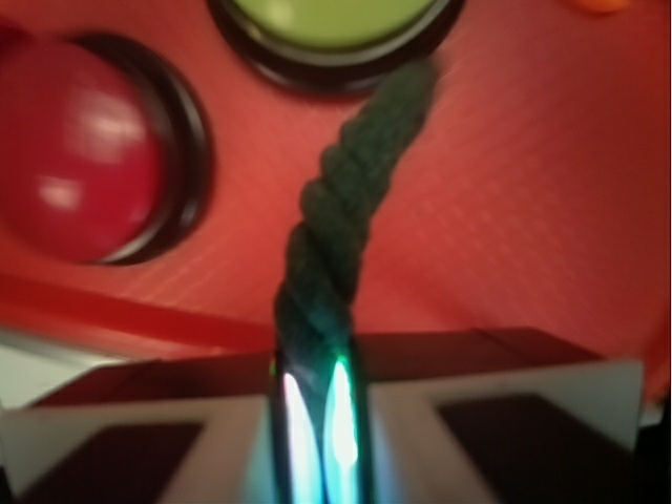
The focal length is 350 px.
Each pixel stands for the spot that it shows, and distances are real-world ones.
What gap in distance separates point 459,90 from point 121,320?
153 mm

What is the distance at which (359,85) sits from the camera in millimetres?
112

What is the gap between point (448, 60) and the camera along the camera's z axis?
0.111 m

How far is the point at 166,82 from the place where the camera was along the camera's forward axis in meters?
0.110

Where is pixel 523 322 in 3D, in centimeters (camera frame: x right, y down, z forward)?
(8.2, 2.6, 13.6)

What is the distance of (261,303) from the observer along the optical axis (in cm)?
13.8

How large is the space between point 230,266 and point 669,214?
0.572 feet

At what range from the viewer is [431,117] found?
0.116 m

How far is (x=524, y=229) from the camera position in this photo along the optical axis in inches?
4.88

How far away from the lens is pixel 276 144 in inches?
4.69

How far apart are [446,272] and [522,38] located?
0.274ft

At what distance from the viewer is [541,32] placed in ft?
0.349

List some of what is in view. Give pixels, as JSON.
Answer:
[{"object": "rope", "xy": [336, 221]}, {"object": "green button", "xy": [331, 21]}]

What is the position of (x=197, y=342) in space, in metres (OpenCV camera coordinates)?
(-0.048, 0.034, 0.137)

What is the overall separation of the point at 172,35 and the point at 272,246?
7.9 cm
